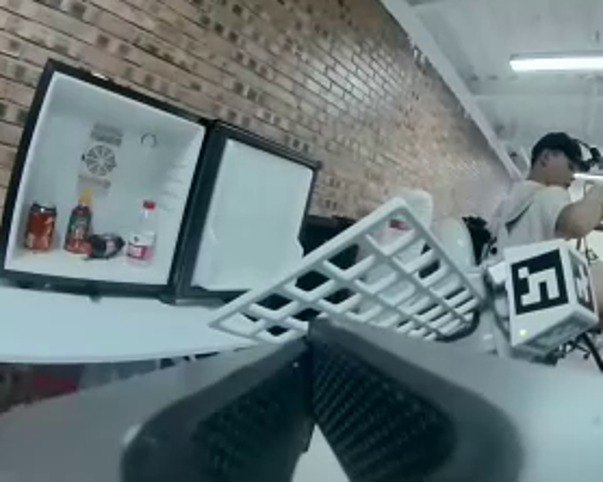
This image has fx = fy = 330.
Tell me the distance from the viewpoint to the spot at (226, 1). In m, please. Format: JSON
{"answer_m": 1.004}
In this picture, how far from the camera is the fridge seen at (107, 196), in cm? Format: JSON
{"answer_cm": 81.1}
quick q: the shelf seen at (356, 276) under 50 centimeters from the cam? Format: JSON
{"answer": true}
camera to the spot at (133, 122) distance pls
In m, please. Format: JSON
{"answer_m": 0.790}
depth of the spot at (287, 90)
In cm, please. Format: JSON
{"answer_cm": 133.4}
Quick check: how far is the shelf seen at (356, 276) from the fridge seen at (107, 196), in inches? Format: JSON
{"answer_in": 32.8}
